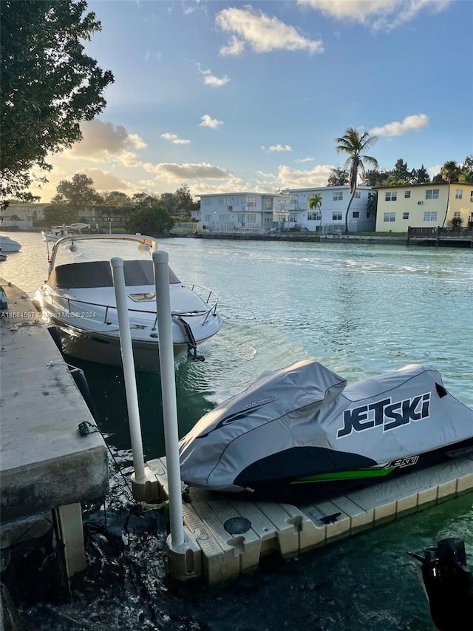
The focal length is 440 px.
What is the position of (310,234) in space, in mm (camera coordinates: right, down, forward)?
(10040, -10999, 59750)

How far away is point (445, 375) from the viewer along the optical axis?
839cm

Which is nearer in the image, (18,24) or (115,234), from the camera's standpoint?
(18,24)

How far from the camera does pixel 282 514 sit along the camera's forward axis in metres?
3.61

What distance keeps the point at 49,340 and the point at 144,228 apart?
65831 millimetres

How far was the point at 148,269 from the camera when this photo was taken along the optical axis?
928cm

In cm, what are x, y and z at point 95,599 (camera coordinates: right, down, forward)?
(-102, 205, 316)

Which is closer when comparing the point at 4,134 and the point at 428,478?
the point at 428,478

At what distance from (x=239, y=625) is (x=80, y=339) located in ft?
20.0

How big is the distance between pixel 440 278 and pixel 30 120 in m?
20.5

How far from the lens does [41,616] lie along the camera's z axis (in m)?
2.99

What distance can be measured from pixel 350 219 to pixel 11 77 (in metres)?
57.8

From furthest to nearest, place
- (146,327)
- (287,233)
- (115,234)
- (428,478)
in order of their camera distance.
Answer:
(287,233) → (115,234) → (146,327) → (428,478)

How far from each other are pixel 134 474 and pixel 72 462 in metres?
1.36

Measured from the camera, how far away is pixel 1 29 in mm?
7168

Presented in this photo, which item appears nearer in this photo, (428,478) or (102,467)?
(102,467)

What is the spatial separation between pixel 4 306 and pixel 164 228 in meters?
65.3

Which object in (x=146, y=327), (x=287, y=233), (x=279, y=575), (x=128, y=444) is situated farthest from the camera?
(x=287, y=233)

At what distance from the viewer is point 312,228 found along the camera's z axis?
214 feet

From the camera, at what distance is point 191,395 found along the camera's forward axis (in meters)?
7.64

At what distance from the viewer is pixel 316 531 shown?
3.62 m

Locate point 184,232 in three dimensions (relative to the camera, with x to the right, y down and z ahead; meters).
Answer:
(-8.61, -13.68, 72.31)

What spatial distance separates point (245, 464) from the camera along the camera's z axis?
357 centimetres
